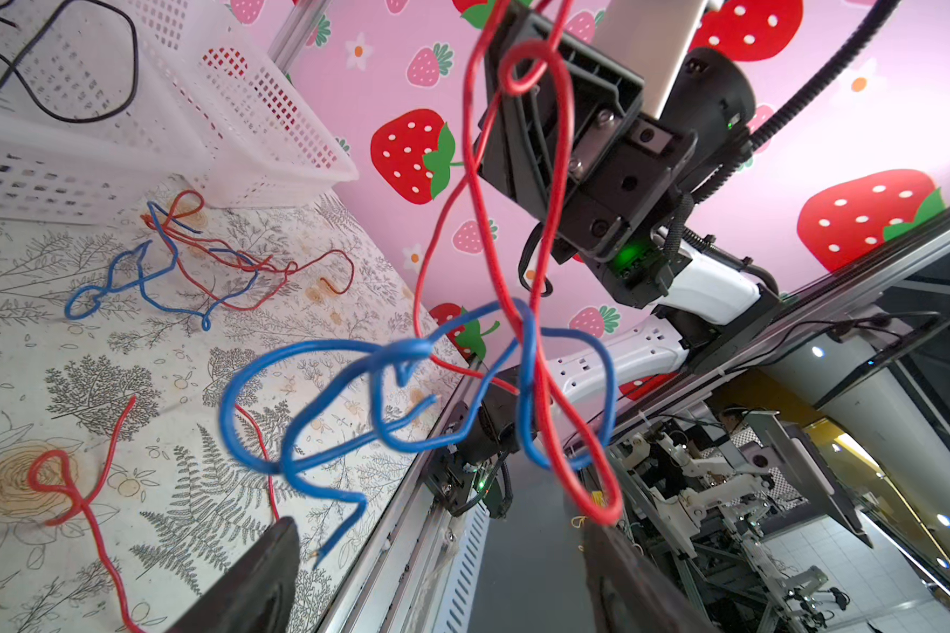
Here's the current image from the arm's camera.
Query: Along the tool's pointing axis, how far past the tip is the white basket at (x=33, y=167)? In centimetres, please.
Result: Approximately 18.3 cm.
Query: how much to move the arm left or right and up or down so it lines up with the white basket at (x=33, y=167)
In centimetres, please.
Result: 25.0 cm left and 7.2 cm up.
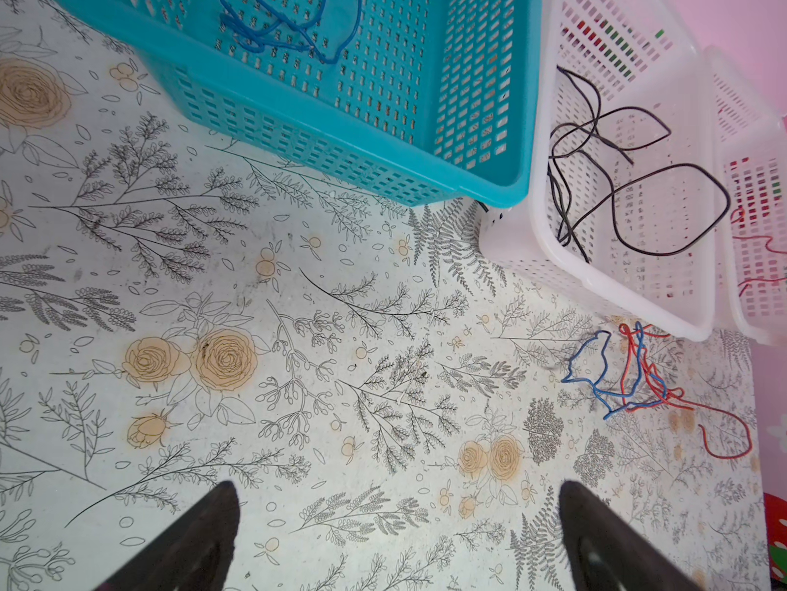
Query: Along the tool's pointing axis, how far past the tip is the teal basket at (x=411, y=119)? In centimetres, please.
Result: Approximately 29.2 cm.
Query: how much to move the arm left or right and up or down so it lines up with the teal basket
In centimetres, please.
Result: 1.3 cm right and 9.8 cm up.
